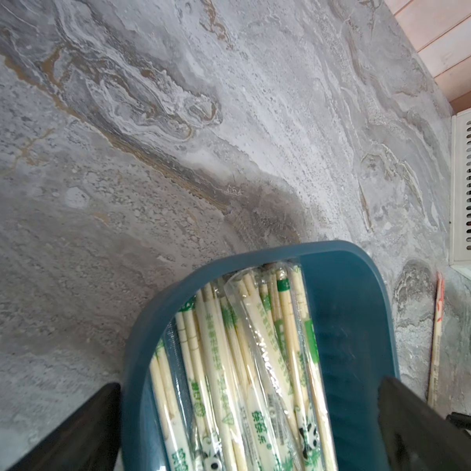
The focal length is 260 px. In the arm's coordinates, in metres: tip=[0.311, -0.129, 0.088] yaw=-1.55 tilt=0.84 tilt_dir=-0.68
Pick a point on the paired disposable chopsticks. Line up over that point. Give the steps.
Paired disposable chopsticks: at (238, 367)
Where the gripper would land: (190, 356)
Error right in the picture: about 0.026 m
Error up in the picture: about -0.009 m
Picture right, in the arm's axes = (cos(yaw), sin(yaw)) = (cos(-1.55), sin(-1.55)) = (0.021, -1.000)
Picture up, in the arm's axes = (-sin(yaw), cos(yaw)) = (1.000, 0.021)
Move = error right * picture right + error up * picture up = 0.026 * (0.021, -1.000) + (-0.009) * (1.000, 0.021) = (-0.008, -0.026) m
Goal = tip + move = (0.311, -0.129) + (-0.008, -0.026) = (0.303, -0.155) m
Length of the move = sqrt((-0.008)^2 + (-0.026)^2) = 0.027 m
Already lined up (within 0.02 m)? 0.027 >= 0.02, so no
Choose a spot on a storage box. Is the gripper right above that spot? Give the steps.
Storage box: at (350, 311)
Where the gripper would land: (190, 356)
Error right in the picture: about 0.113 m
Error up in the picture: about 0.016 m
Picture right, in the arm's axes = (cos(yaw), sin(yaw)) = (cos(-1.55), sin(-1.55)) = (0.021, -1.000)
Picture up, in the arm's axes = (-sin(yaw), cos(yaw)) = (1.000, 0.021)
Move = error right * picture right + error up * picture up = 0.113 * (0.021, -1.000) + 0.016 * (1.000, 0.021) = (0.018, -0.113) m
Goal = tip + move = (0.311, -0.129) + (0.018, -0.113) = (0.329, -0.242) m
Length of the move = sqrt(0.018^2 + (-0.113)^2) = 0.114 m
Lined up (within 0.02 m)? 0.114 >= 0.02, so no
